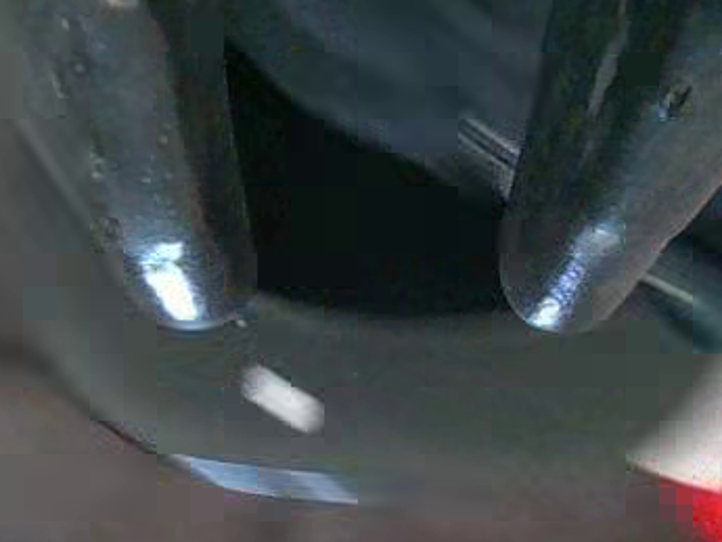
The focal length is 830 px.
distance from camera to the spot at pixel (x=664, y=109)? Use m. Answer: 0.069 m
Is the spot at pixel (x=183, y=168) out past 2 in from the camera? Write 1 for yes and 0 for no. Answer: 1
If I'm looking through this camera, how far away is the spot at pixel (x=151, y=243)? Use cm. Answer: 7.9 cm
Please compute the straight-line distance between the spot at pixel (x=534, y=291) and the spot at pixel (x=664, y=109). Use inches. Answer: 1.1 in
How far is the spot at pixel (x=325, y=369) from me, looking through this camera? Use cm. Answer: 43.6 cm
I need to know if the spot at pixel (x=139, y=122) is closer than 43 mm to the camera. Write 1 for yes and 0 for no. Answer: 0
